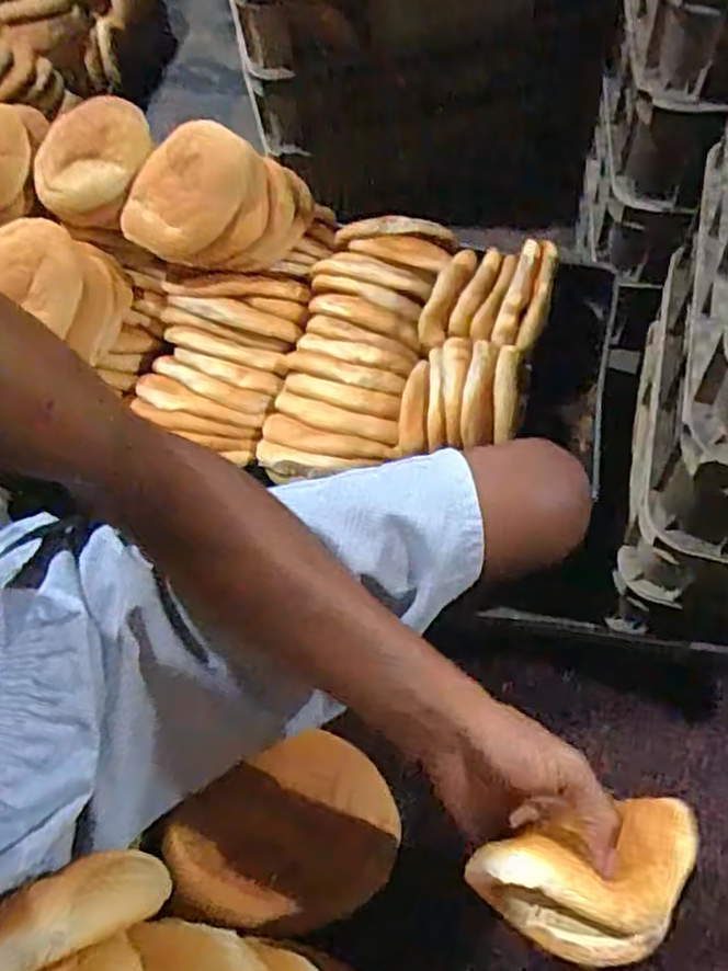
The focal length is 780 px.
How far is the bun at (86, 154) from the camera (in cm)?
90.5
